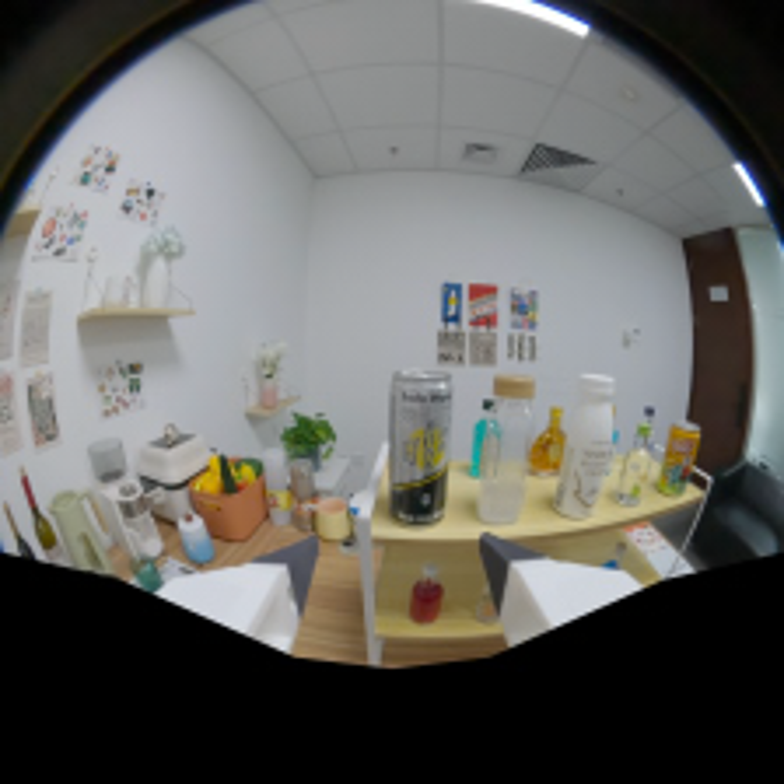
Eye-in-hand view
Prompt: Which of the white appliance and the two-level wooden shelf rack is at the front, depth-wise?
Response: two-level wooden shelf rack

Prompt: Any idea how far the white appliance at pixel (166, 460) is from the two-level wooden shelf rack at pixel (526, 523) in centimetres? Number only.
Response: 79.1

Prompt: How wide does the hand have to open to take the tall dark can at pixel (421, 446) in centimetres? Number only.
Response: 4.8

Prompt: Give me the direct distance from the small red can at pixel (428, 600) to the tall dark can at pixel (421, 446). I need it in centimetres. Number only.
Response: 20.9

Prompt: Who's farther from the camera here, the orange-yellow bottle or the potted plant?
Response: potted plant

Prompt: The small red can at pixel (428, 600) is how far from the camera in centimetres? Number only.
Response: 30.2

